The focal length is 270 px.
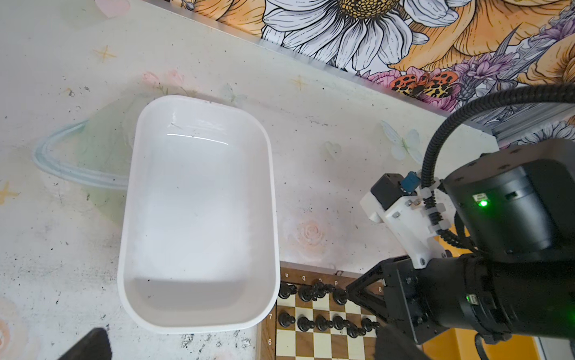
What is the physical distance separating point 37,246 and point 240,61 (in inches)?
15.48

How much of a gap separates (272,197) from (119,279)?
0.591 feet

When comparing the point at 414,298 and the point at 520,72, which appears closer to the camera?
the point at 414,298

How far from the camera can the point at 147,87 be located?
375 millimetres

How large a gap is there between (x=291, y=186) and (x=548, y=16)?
542mm

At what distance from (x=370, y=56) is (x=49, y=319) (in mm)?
666

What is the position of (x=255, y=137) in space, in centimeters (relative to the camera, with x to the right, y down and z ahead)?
(-4.7, -5.4, 37.3)

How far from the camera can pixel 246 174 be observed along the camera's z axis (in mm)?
391

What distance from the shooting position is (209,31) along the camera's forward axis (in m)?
0.47

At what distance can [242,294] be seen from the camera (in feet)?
1.07

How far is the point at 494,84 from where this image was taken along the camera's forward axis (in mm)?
711

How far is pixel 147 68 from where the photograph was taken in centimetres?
38.7

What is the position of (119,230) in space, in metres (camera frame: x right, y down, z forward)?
(-0.196, 0.055, 0.290)

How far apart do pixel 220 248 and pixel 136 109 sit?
21.5 cm

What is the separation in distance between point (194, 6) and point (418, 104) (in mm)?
550

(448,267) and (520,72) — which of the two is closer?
(448,267)

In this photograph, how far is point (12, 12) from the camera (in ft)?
1.04

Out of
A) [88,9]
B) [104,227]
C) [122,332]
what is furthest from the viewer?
[88,9]

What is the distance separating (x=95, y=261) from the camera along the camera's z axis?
26.7cm

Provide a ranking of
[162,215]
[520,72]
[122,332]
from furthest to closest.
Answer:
[520,72] → [162,215] → [122,332]

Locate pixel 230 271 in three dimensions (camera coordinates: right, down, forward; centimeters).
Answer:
(-7.4, 10.8, 33.5)

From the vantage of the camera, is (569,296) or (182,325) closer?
(569,296)

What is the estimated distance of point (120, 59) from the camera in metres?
0.37
